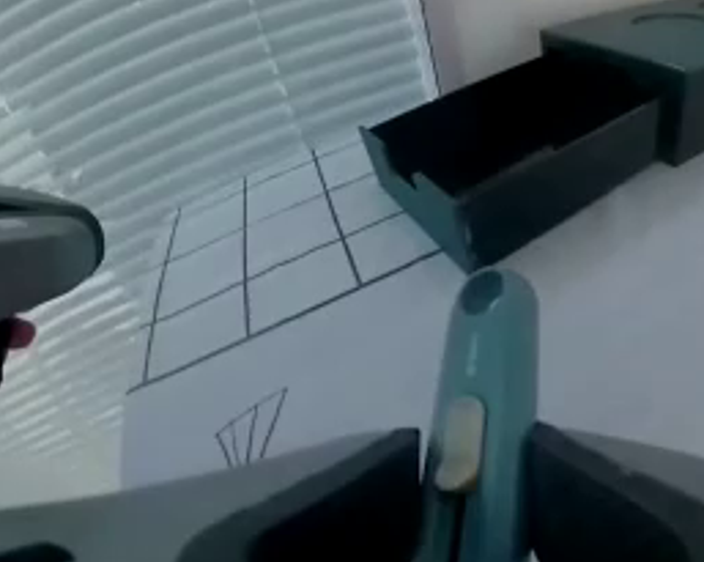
What depth does the camera see point (606, 15) at? Answer: Approximately 258 millimeters
Please tell me the depth of point (453, 75) as seen from the camera. Answer: Approximately 381 millimeters
Depth reading at the utility knife located at (469, 459)? Answer: Approximately 96 millimeters
How far does point (321, 379) lie from the point of view of this shot? Answer: Approximately 200 millimeters
